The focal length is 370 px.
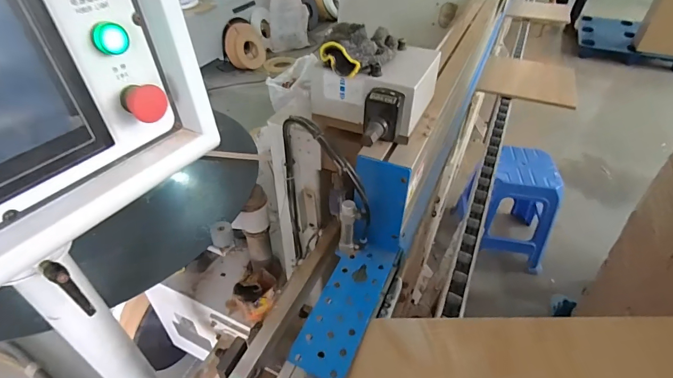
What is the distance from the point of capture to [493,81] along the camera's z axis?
4.410 feet

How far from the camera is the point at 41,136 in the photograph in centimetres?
32.4

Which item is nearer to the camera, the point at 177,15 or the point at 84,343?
the point at 177,15

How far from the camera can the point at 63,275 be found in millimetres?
385

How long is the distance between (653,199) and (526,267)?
0.663 m

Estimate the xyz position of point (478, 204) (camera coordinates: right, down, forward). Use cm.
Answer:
(30.4, 3.2, 78.5)

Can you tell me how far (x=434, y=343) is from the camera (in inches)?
17.77

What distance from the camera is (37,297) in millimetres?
436

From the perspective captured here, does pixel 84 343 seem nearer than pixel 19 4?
No

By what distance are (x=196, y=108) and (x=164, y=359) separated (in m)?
1.085

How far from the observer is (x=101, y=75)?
354 mm

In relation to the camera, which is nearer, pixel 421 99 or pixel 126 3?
pixel 126 3

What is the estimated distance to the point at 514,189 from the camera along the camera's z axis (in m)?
1.413

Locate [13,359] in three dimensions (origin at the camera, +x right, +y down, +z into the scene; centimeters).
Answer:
(-113.1, 59.5, 129.1)

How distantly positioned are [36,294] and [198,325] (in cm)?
62.7

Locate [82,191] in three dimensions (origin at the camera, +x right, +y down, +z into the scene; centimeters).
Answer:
(-25.5, 0.3, 36.6)

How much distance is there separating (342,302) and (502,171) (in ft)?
3.853

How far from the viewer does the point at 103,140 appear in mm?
366

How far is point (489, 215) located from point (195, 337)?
1164 millimetres

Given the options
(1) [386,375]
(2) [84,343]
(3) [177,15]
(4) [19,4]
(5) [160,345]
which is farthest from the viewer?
(5) [160,345]

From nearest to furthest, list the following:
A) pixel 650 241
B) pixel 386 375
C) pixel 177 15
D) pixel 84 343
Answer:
pixel 177 15
pixel 386 375
pixel 84 343
pixel 650 241

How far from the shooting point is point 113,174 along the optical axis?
38.6 centimetres

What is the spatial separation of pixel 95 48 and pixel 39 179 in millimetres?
132
